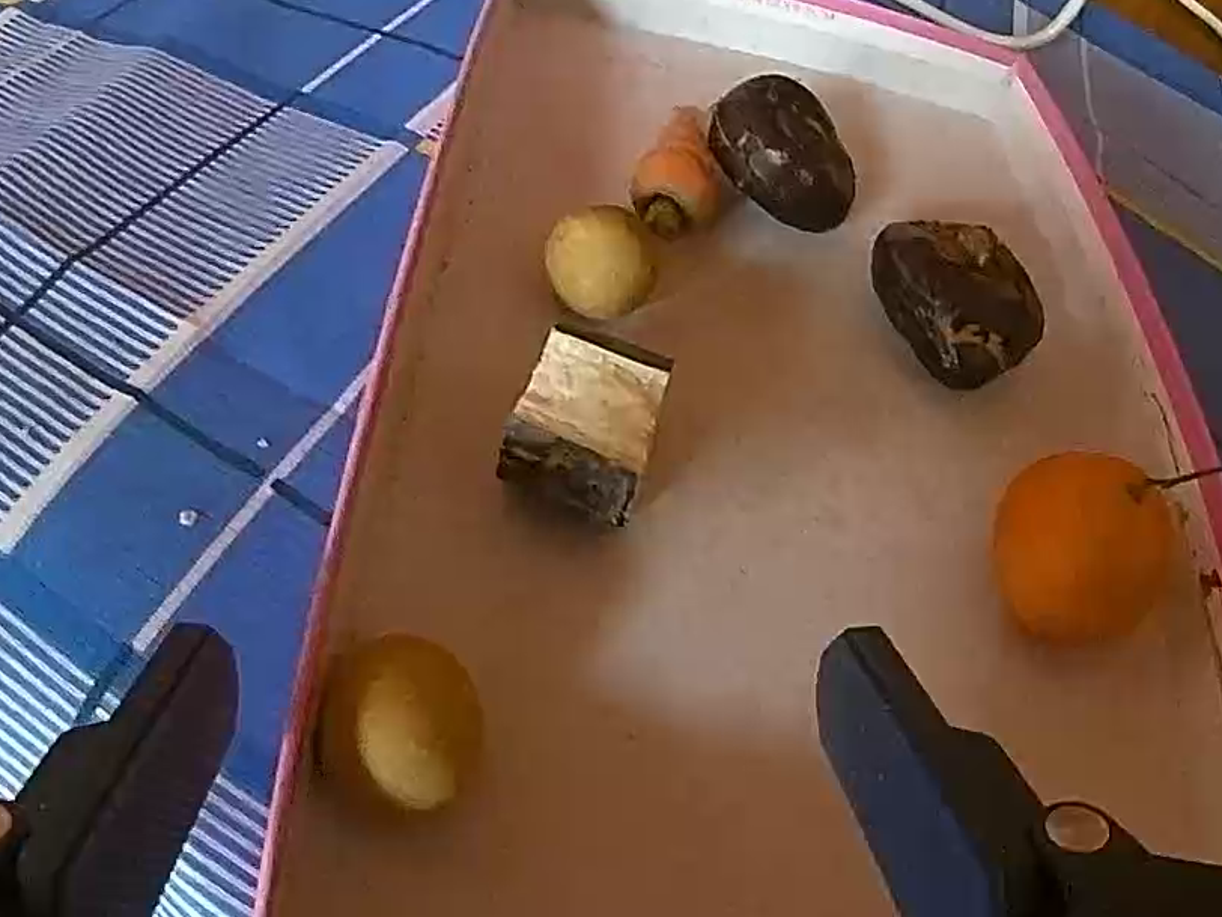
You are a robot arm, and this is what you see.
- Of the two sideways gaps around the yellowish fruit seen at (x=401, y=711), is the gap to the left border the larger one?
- no
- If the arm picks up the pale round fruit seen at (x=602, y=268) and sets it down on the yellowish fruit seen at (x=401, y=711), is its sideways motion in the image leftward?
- yes
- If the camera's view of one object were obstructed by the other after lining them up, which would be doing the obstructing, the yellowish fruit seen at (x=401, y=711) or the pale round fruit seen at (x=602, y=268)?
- the yellowish fruit
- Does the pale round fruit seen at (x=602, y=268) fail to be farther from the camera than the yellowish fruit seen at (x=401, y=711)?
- no
